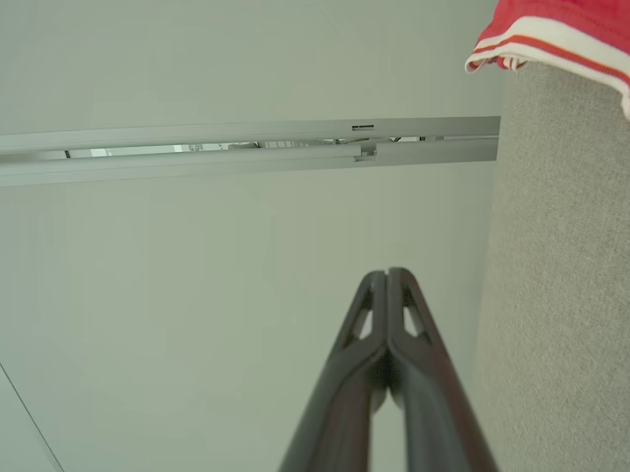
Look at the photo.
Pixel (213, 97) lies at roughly 703 millimetres from the camera.
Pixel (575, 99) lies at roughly 233 millimetres from the camera.
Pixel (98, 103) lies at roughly 718 millimetres from the camera.
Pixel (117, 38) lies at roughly 675 millimetres from the camera.
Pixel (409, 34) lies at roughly 637 millimetres from the camera.
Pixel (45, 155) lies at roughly 750 millimetres from the camera.
